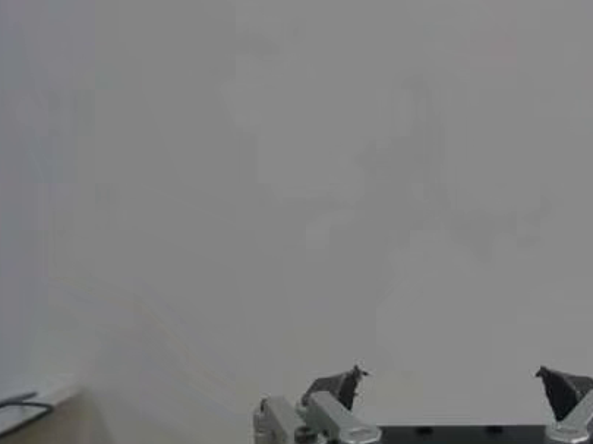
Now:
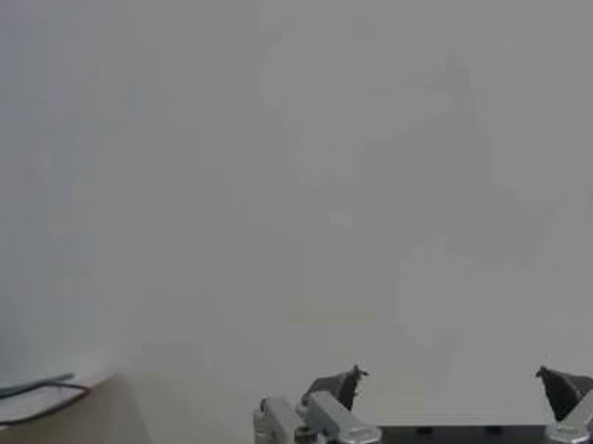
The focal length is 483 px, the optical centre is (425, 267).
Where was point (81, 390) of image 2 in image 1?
[45, 408]
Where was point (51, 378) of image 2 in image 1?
[14, 398]
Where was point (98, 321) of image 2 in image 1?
[63, 338]
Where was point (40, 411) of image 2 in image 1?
[2, 430]
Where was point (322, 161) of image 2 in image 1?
[285, 175]
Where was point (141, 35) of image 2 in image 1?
[100, 53]
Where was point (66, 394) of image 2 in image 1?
[29, 413]
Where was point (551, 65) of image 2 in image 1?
[504, 79]
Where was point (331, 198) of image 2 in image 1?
[295, 210]
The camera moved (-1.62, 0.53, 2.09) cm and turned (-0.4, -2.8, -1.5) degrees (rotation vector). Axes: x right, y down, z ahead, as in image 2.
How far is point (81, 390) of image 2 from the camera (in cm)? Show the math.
Same point in image 1: (45, 408)
Lens distortion: too large to triangulate
Depth ≈ 55.4 cm
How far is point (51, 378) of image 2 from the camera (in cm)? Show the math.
Same point in image 1: (14, 398)
Lens distortion: small
Corrected for the turn = (14, 398) rotated by (0.4, 2.8, 1.5) degrees = (51, 379)
Disparity in y = 379 − 378 = 1 px, too small to triangulate
Depth ≈ 61.7 cm
